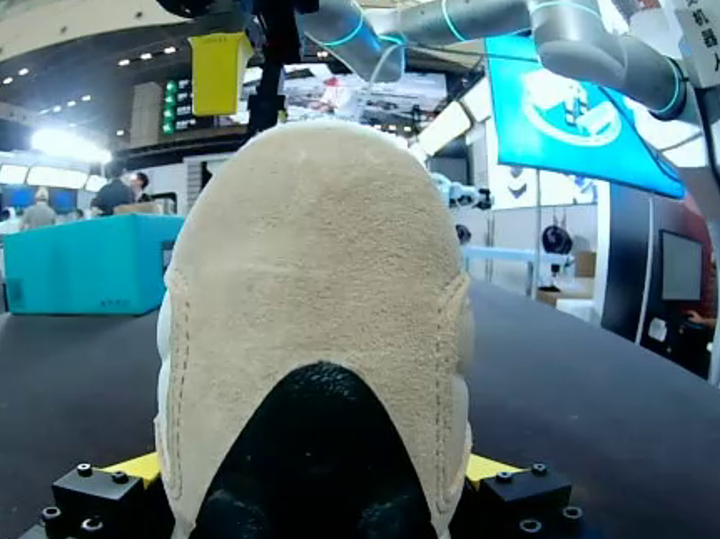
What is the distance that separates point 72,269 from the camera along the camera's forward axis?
0.384 meters

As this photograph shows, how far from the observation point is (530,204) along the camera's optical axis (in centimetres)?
391.5

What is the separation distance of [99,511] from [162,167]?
7.461m

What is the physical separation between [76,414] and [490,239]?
17.520 feet

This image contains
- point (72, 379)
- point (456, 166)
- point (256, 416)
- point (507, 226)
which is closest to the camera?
point (256, 416)

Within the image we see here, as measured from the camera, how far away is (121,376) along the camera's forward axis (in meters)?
0.219

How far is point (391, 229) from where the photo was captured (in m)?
0.071

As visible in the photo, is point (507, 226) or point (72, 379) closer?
point (72, 379)

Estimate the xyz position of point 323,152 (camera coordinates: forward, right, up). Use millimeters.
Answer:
(69, -7, 24)

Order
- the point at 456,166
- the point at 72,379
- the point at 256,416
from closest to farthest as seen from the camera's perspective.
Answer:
the point at 256,416, the point at 72,379, the point at 456,166

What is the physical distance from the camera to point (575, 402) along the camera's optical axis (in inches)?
8.17

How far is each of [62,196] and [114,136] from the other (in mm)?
1638

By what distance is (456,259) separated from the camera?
0.076 m

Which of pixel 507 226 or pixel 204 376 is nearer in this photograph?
pixel 204 376

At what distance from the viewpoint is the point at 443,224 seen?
0.247ft

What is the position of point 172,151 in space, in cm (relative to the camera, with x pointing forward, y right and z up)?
(607.9, -360.8, 249.8)

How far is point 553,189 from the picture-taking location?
3.412 metres

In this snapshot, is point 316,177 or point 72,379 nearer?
point 316,177

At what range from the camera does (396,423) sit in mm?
63

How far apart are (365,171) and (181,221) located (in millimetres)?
565

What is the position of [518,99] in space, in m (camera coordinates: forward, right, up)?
(1.301, 0.701, 0.752)

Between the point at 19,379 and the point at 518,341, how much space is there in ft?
1.601

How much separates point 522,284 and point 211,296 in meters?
4.385
